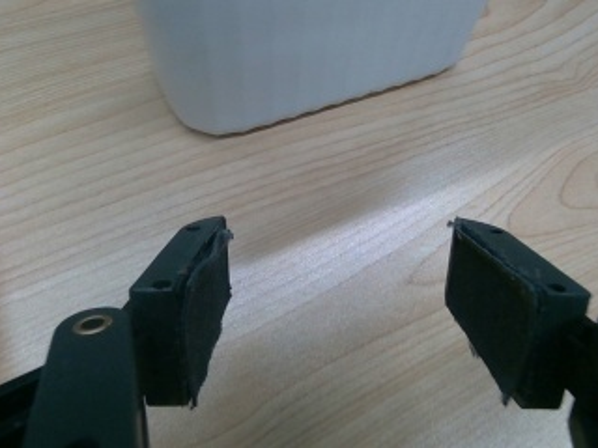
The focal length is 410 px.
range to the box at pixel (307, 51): 15 cm
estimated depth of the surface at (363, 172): 16 cm
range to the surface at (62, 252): 13 cm
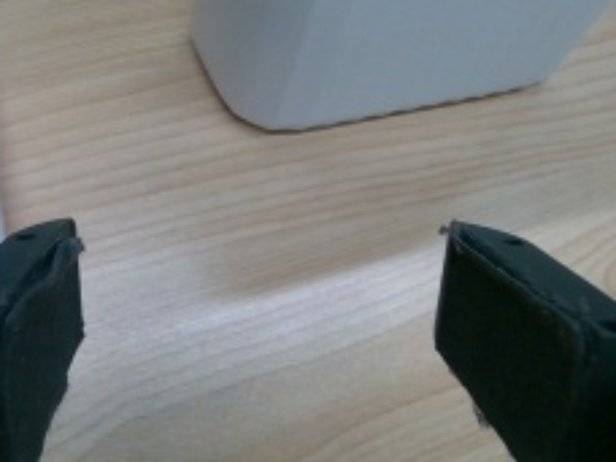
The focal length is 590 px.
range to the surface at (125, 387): 14 cm
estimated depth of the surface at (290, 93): 19 cm
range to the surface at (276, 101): 19 cm
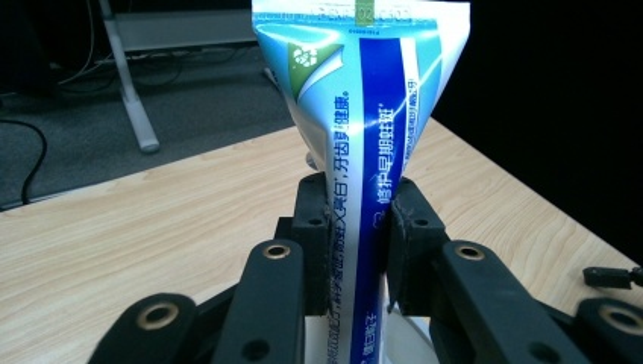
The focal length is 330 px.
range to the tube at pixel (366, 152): 8 cm
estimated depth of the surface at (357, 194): 8 cm
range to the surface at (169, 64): 173 cm
